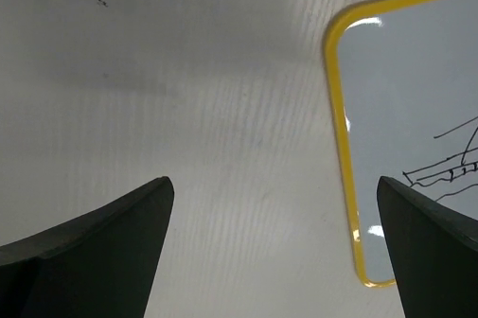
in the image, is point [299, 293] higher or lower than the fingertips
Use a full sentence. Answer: Point [299, 293] is lower in the image.
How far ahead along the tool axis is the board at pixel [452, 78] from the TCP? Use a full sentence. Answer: Measured along the approach axis, the fingertips are short of the board at pixel [452, 78] by 77 mm.
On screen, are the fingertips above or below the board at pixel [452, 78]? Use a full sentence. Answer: The fingertips appear below the board at pixel [452, 78] in the frame.
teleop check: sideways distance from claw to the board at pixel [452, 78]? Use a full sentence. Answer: Relative to the jaws, the side-to-side position of the board at pixel [452, 78] is 100 mm to the right.
